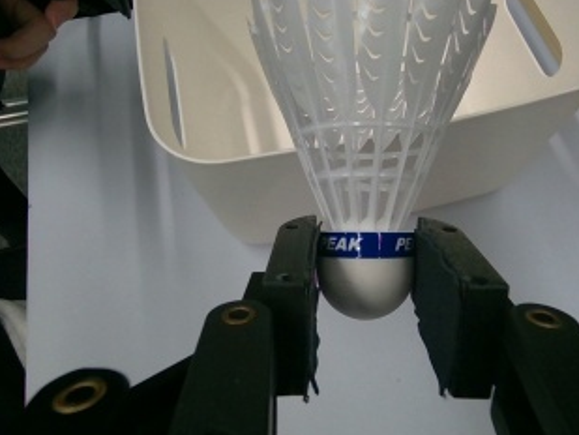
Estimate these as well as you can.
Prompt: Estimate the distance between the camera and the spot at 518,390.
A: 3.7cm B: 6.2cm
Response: B

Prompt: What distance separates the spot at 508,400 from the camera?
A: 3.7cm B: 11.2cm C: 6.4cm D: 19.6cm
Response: C

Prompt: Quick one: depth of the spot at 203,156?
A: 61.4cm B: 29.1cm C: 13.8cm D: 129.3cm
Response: B

